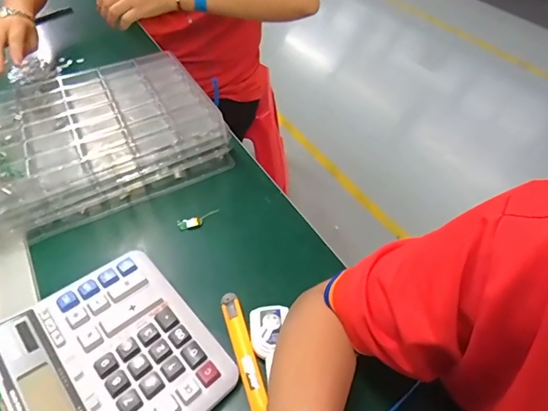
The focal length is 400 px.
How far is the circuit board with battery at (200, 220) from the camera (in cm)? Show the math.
Opposite edges: (177, 224), (219, 211)
Real size ≈ 5.7 cm
Size in pixels = √((219 - 177)² + (224 - 211)²) = 44 px
Depth = focal length × real size / size in pixels = 400 × 5.7 / 44 = 51.8 cm
